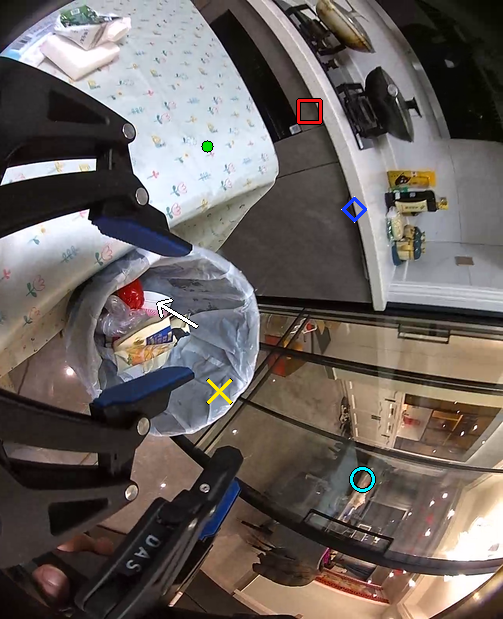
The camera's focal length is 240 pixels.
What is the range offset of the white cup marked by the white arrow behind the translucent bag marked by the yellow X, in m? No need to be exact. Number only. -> 0.08
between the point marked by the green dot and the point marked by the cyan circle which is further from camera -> point marked by the cyan circle
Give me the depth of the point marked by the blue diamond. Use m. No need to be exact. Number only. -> 0.61
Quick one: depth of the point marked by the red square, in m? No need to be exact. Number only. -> 0.48
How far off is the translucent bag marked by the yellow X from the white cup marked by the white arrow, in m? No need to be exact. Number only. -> 0.20
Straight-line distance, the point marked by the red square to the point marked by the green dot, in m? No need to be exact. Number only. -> 0.45
